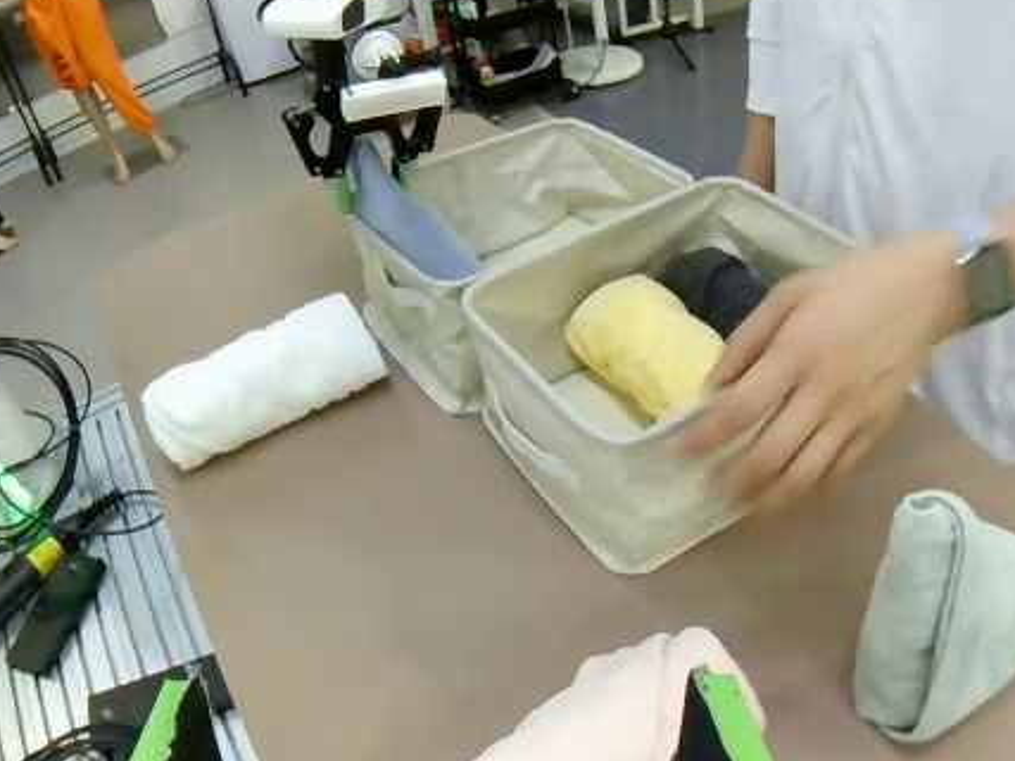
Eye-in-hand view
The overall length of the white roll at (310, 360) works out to 210 millimeters.
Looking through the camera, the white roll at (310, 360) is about 743 millimeters away.
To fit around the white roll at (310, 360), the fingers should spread 87 millimeters.
